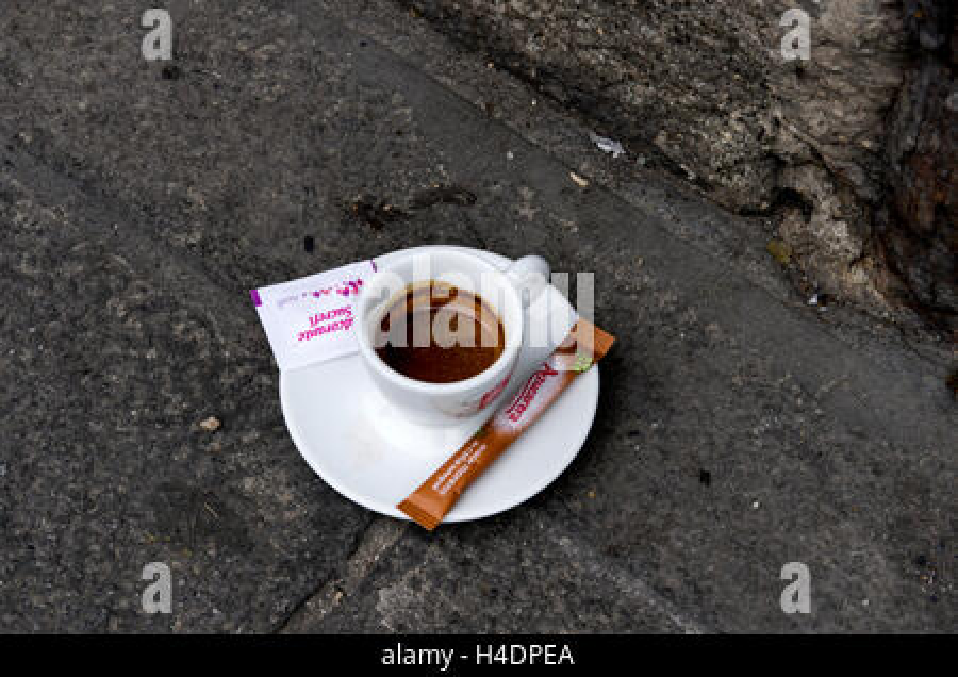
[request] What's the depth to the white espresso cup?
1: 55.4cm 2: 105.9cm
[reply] 1
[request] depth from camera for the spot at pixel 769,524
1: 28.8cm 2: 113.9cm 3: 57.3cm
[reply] 3
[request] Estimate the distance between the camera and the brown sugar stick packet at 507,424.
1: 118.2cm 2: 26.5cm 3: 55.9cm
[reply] 3
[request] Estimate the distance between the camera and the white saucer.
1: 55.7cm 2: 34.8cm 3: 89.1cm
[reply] 1
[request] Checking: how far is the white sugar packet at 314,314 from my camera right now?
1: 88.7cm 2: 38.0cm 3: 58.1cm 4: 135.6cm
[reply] 3
